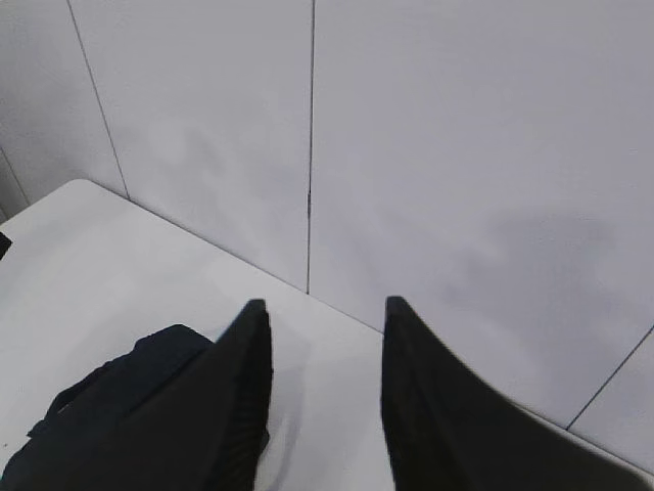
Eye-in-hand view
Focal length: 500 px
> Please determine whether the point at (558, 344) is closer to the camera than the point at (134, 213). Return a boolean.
true
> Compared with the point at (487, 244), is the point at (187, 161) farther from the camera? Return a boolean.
true
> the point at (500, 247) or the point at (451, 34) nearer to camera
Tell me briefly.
Pretty sure it's the point at (451, 34).
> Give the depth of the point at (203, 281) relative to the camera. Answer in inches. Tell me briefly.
The depth is 31.5 inches.
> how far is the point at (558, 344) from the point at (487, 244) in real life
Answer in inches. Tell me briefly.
Best guess: 5.6 inches.
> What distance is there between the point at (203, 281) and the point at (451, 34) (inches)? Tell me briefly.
It's about 21.8 inches.
